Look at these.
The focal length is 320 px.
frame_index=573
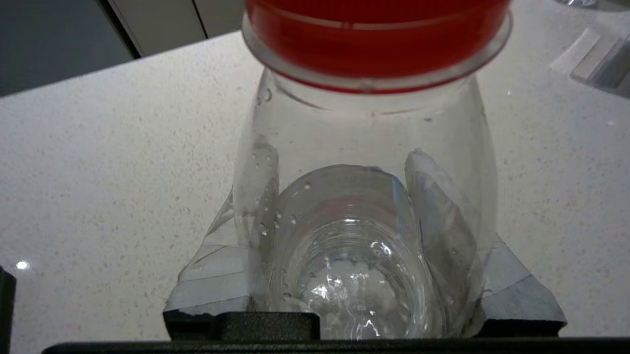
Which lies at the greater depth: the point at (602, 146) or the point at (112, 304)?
point at (602, 146)
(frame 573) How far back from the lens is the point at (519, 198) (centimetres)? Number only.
27.1
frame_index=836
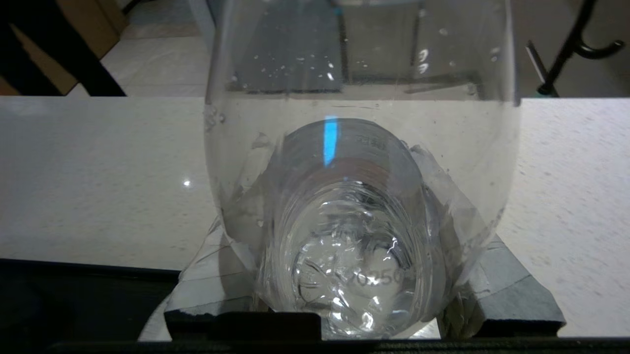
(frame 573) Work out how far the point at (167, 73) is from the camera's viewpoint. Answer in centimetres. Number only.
40.9
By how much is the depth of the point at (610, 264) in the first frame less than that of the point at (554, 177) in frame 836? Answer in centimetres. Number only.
8.8
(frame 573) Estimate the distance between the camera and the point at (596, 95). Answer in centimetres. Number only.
33.2
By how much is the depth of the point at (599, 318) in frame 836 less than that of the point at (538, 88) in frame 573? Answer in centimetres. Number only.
10.5
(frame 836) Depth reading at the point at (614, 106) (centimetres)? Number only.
37.4
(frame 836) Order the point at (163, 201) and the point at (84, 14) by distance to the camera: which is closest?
point at (163, 201)
